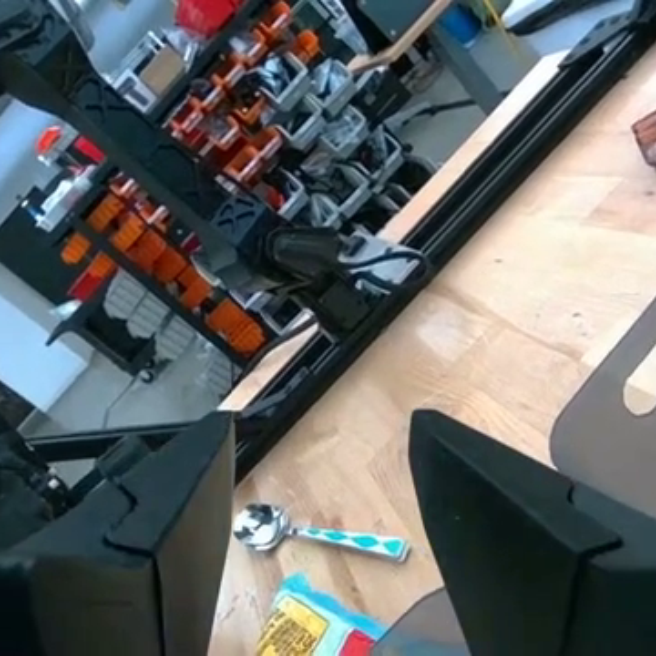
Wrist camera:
Please give the horizontal and the vertical move that line up the jaws with the metal spoon.
(a) left 1.1 centimeters, then down 24.4 centimeters
(b) left 1.1 centimeters, then up 24.4 centimeters
(a) left 1.1 centimeters, then down 24.4 centimeters
The teal-and-white handle: left or right of the hand?
(a) right
(b) left
(a) right
How far does the hand have to reach forward to get level with the metal spoon?
(a) 27.6 centimeters
(b) 16.9 centimeters
(a) 27.6 centimeters
Depth reading at the teal-and-white handle?
(a) 61.9 centimeters
(b) 110.2 centimeters
(c) 19.5 centimeters
(d) 34.7 centimeters
(d) 34.7 centimeters
